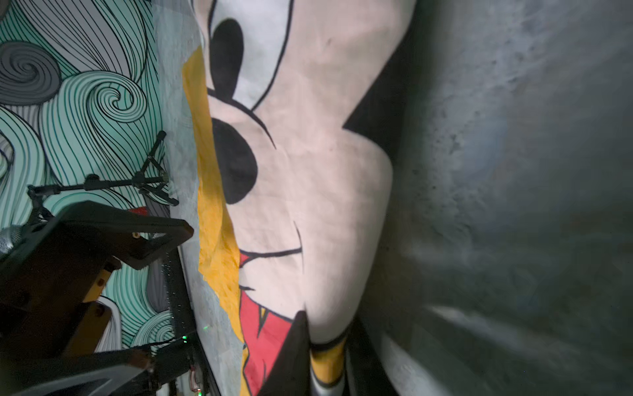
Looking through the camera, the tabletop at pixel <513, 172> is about 55 mm away.
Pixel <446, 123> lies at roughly 63 mm from the camera.
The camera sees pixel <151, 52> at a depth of 596 mm.
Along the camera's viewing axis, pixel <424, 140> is 68 mm out.
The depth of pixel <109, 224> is 170 mm.
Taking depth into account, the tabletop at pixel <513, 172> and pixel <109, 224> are 240 mm apart.
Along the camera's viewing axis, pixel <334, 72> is 60 mm out.
